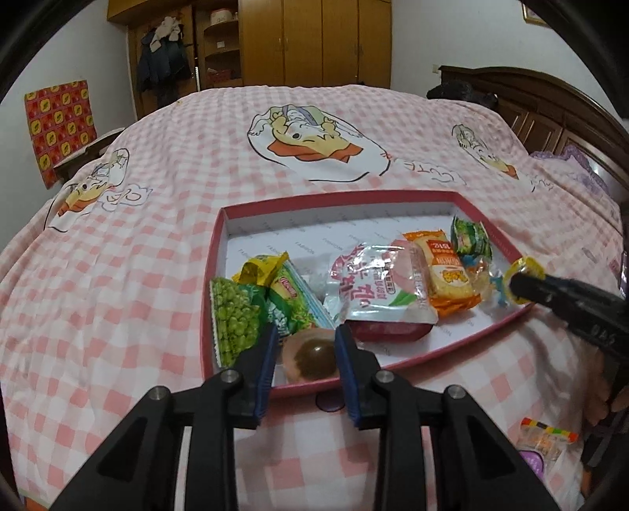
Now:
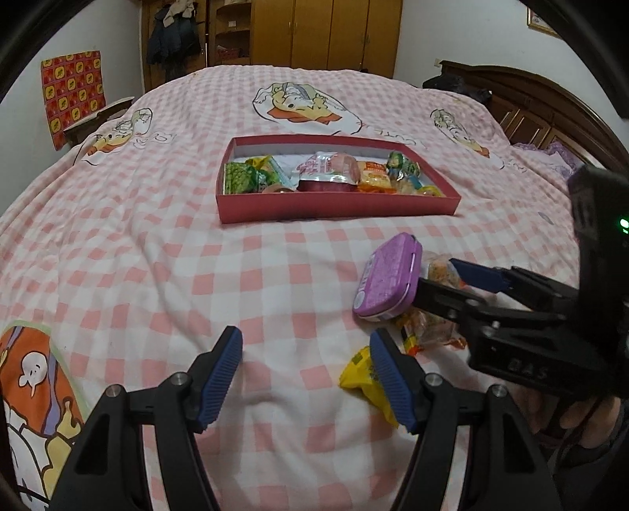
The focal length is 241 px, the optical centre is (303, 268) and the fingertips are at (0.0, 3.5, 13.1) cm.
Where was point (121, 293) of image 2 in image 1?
out of view
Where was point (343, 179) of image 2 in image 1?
[419, 313]
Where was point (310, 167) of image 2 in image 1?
[359, 282]
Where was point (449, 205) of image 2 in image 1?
[535, 308]
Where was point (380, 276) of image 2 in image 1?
out of view
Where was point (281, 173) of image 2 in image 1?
[309, 293]
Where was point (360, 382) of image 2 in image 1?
out of view
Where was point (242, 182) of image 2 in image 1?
[246, 332]
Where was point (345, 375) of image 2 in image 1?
out of view
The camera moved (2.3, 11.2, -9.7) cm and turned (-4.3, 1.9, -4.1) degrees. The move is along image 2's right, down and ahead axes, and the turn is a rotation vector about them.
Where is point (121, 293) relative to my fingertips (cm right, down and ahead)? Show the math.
Match in image 1: out of view, so can't triangulate
Depth by eye ≈ 13.8 cm
Right of the camera ≈ -13.3 cm
Down from the camera ≈ 1.8 cm
Offset = (right, down, depth) - fingertips = (-13.3, 1.8, 13.8) - (0.0, 3.5, 13.1) = (-13.3, -1.7, 0.7) cm
Between the fingers? no
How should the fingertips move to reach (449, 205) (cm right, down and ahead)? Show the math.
Match in image 1: (535, 308)
Lens distortion: too large to triangulate
Depth by eye ≈ 24.4 cm
Right of the camera ≈ 17.6 cm
Down from the camera ≈ -7.5 cm
Offset = (right, down, depth) - fingertips = (17.6, -7.5, 24.4) - (0.0, 3.5, 13.1) = (17.6, -11.0, 11.3) cm
Between the fingers? no
